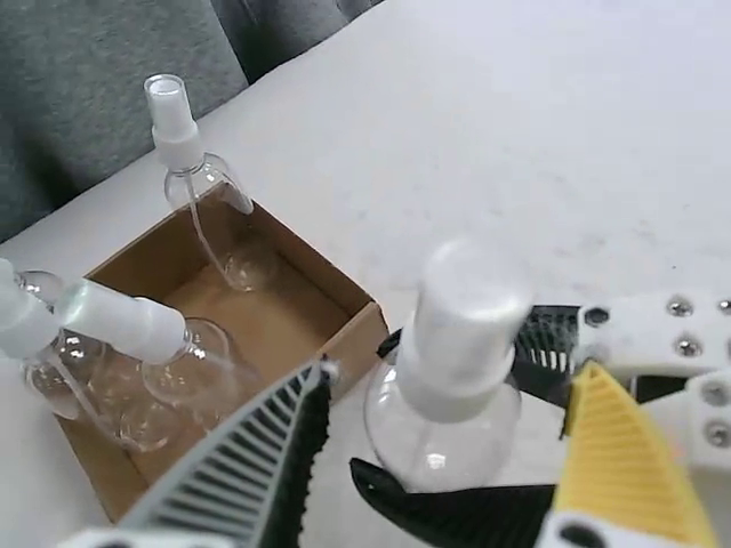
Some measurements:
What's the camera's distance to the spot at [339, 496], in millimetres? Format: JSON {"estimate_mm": 299}
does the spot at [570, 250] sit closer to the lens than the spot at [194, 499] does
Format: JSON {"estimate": false}
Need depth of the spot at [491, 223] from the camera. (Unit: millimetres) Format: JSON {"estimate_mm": 379}
